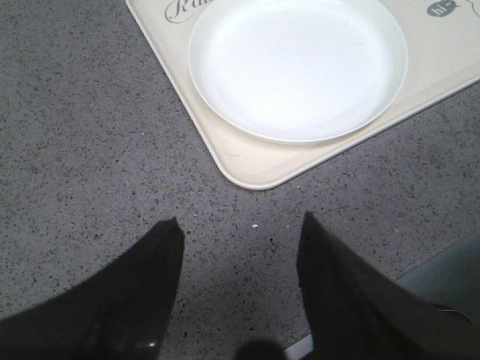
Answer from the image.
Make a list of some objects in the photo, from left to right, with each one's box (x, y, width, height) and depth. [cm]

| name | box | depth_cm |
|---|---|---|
| cream tray | [127, 0, 353, 190] | 33.5 |
| white plate | [188, 0, 220, 143] | 32.7 |

